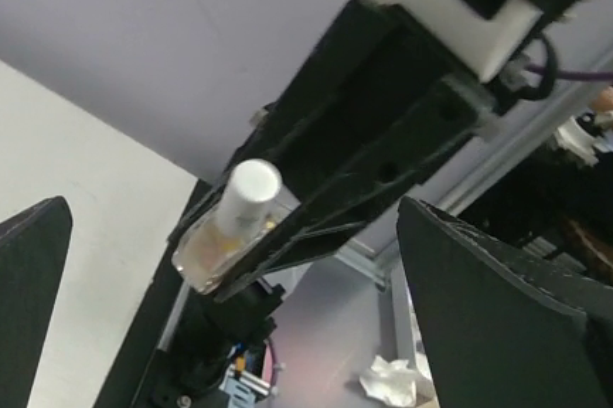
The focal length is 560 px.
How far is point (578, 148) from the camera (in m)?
1.70
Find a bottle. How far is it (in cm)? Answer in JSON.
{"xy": [224, 234], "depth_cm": 19.9}
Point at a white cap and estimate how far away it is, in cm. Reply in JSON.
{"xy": [255, 182], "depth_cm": 18.0}
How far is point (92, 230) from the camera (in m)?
0.69
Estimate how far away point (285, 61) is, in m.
0.78
